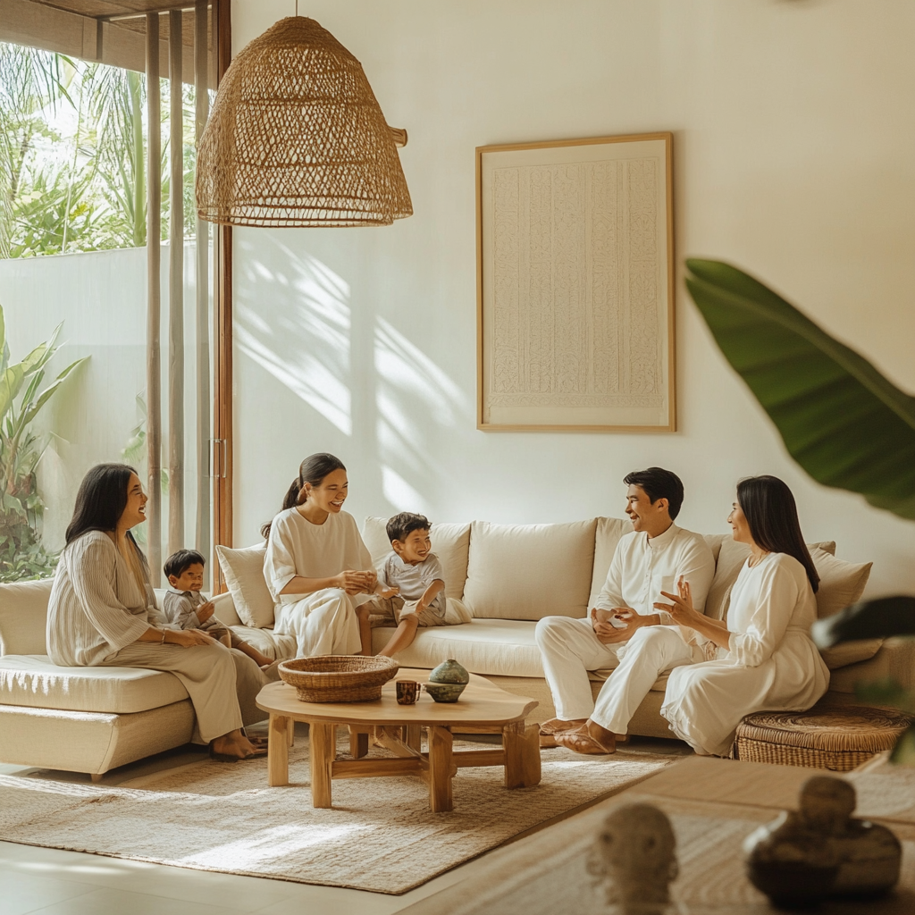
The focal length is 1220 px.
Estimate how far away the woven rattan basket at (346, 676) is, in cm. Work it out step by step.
Endpoints: (278, 672), (396, 672)
Actual size ≈ 38.9 cm
Size in pixels = 396 − 278 = 118 px
Distance from the camera = focal length × actual size ÷ size in pixels = 1220 × 38.9 ÷ 118 = 402.2 cm
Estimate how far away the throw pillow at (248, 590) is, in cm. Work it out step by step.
Endpoints: (240, 548), (250, 627)
Actual size ≈ 35.7 cm
Size in pixels = √((250 − 240)² + (627 − 548)²) = 80 px
Distance from the camera = focal length × actual size ÷ size in pixels = 1220 × 35.7 ÷ 80 = 544.4 cm
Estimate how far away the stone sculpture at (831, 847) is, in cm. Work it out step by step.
Endpoints: (743, 846), (901, 845)
Actual size ≈ 15.8 cm
Size in pixels = √((901 − 743)² + (846 − 845)²) = 158 px
Distance from the camera = focal length × actual size ÷ size in pixels = 1220 × 15.8 ÷ 158 = 122.0 cm
